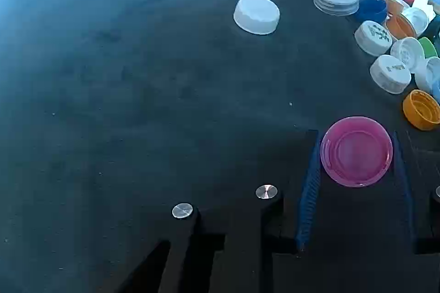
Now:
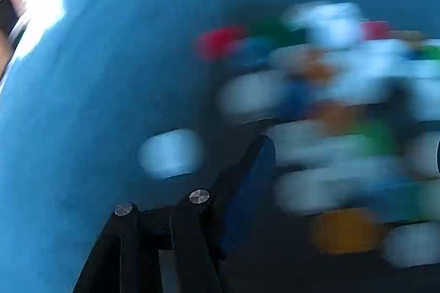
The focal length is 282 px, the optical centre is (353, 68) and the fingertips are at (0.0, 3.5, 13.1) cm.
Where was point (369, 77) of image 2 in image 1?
[419, 15]
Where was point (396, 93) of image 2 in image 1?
[433, 33]
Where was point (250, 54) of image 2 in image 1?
out of view
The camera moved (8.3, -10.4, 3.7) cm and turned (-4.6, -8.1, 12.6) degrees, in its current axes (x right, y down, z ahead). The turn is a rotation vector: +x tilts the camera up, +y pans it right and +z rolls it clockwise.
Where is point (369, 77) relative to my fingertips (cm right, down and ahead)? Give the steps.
In image 1: (419, 15)
Lens distortion: small
Corrected for the turn = (419, 15) rotated by (4.6, 8.1, -12.6) degrees = (448, -30)
Parallax in y = -30 − 77 = -107 px
Pixels from centre = -30 − 68 = -98 px
Depth = (focal length × move down − pixels from centre × move ahead) / parallax = (282 × (-10.4) − (-98) × 3.7) / (-107) = (-2932.8 − (-362.6)) / (-107) = -2570.2 / (-107) = 24.0 cm
Right of the camera = (x − centre x) × depth / focal length = (369 − 353) × 24.0 / 282 = 1.4 cm
Down from the camera = (y − centre y) × depth / focal length = (77 − 68) × 24.0 / 282 = 0.8 cm
Offset = (right, down, depth) − fingertips = (1.4, 0.8, 24.0) − (0.0, 3.5, 13.1) = (1.4, -2.7, 10.9) cm
Between the fingers? no
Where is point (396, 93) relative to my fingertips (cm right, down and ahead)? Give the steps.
In image 1: (433, 33)
Lens distortion: small
Corrected for the turn = (433, 33) rotated by (4.6, 8.1, -12.6) degrees = (467, -15)
Parallax in y = -15 − 93 = -108 px
Pixels from centre = -15 − 68 = -83 px
Depth = (focal length × move down − pixels from centre × move ahead) / parallax = (282 × (-10.4) − (-83) × 3.7) / (-108) = (-2932.8 − (-307.1)) / (-108) = -2625.7 / (-108) = 24.3 cm
Right of the camera = (x − centre x) × depth / focal length = (396 − 353) × 24.3 / 282 = 3.7 cm
Down from the camera = (y − centre y) × depth / focal length = (93 − 68) × 24.3 / 282 = 2.2 cm
Offset = (right, down, depth) − fingertips = (3.7, 2.2, 24.3) − (0.0, 3.5, 13.1) = (3.7, -1.3, 11.2) cm
Between the fingers? no
